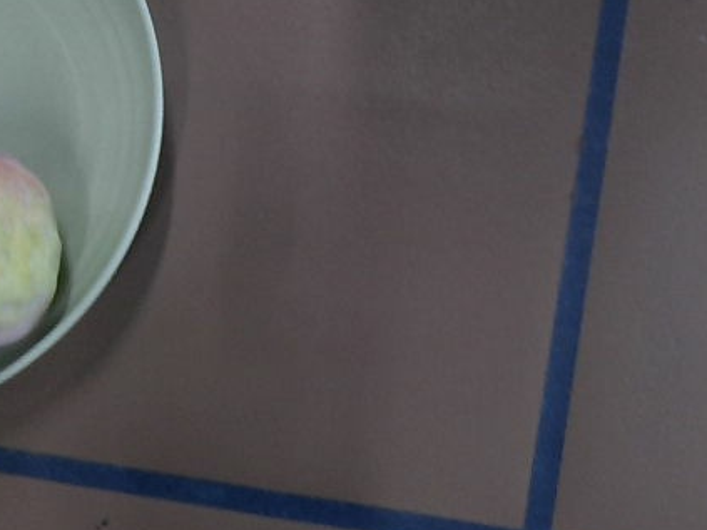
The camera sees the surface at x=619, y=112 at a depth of 30 cm.
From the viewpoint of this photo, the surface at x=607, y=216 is 29 cm away.
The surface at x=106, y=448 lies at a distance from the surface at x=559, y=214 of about 19 cm.
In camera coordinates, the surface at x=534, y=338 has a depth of 29 cm.
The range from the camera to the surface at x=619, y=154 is 29 cm.
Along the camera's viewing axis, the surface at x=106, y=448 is 29 cm out.
